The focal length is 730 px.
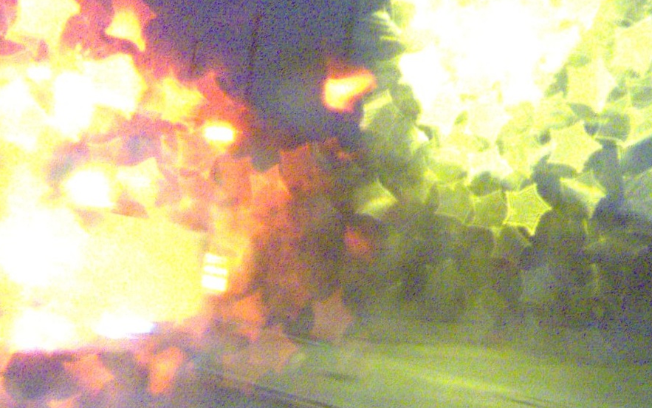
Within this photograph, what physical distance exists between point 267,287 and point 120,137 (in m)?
15.0

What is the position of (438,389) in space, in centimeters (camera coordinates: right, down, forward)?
(163, 256, 1026)

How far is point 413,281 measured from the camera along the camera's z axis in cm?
2529

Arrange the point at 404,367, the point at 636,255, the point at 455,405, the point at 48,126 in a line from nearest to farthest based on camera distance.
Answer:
1. the point at 48,126
2. the point at 455,405
3. the point at 404,367
4. the point at 636,255

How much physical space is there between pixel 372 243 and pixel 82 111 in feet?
67.5

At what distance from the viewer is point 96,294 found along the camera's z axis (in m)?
6.94

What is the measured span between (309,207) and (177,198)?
2116 cm

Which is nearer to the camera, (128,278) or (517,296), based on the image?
(128,278)

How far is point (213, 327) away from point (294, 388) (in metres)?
1.47

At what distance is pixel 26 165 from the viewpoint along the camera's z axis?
6.84 m

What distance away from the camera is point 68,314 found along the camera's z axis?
22.1 feet

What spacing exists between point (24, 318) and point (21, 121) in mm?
1696

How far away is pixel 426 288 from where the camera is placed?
81.8 feet

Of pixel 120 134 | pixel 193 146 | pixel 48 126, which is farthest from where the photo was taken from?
pixel 193 146

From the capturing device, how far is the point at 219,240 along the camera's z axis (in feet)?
26.9

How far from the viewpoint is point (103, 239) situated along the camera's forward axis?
6.97 m

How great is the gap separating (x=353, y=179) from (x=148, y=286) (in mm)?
26563

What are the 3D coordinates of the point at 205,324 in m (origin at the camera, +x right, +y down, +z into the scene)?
(-1.34, 1.29, 8.09)

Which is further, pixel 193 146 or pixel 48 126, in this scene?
pixel 193 146

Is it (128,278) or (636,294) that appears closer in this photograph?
(128,278)

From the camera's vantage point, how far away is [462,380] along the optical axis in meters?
11.3

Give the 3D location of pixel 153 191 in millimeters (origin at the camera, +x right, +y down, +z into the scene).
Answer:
(-1723, -107, 7426)

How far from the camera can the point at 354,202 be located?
3210cm
